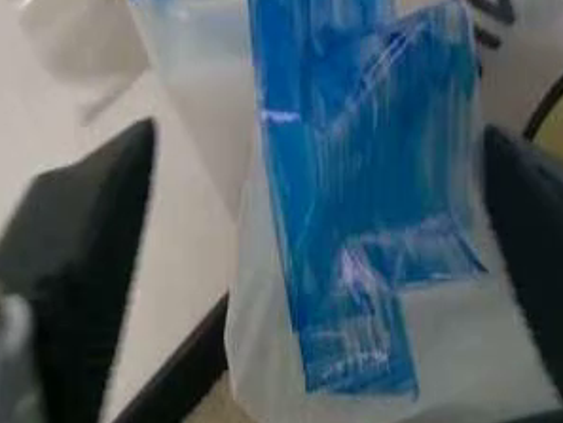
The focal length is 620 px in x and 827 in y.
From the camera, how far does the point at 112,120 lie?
19.01 inches

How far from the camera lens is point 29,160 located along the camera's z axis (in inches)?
18.49

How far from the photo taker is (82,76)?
1.540ft

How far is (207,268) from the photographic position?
572mm

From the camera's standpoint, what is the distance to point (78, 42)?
45.9 cm

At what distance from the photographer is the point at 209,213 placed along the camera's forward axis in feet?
1.828

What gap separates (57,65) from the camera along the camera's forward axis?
1.506 feet

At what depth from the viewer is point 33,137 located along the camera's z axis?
18.35 inches

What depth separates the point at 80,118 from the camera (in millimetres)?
479
